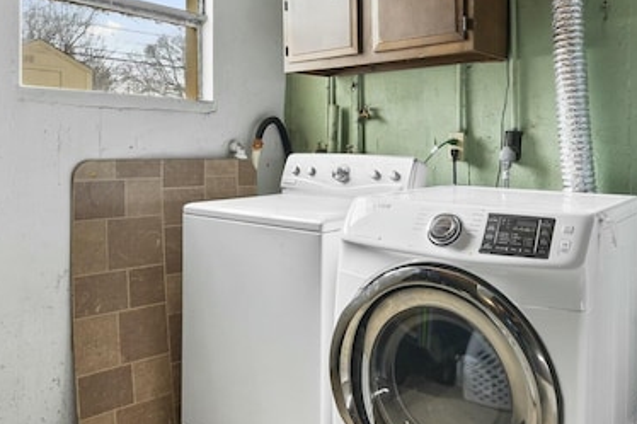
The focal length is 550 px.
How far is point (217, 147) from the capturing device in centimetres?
257

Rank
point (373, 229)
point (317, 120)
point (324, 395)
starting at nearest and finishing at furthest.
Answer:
point (373, 229) < point (324, 395) < point (317, 120)

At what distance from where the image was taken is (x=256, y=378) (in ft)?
6.43

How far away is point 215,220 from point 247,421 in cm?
70

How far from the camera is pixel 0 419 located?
2.04 meters

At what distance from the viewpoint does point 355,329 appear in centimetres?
155

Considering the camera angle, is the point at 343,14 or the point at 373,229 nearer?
the point at 373,229

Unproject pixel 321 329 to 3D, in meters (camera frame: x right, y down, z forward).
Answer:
(0.01, 0.36, 1.76)

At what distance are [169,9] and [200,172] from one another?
73 centimetres

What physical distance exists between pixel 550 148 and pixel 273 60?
1462 mm

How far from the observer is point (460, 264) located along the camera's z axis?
4.31 ft

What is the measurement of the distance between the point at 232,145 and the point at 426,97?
927mm

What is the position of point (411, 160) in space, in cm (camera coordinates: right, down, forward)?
(38, -21, 220)

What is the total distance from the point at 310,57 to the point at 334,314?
1.10 metres

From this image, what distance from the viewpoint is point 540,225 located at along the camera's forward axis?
125cm

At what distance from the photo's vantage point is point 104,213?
221 cm

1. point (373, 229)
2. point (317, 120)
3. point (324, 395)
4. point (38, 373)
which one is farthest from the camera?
point (317, 120)

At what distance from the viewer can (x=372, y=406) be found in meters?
1.58

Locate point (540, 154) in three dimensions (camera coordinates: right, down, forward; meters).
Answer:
(0.84, -0.22, 2.03)

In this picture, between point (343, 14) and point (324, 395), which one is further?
point (343, 14)

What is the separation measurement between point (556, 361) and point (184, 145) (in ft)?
5.79

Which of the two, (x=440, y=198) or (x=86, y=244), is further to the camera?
(x=86, y=244)

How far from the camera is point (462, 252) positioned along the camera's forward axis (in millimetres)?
1313
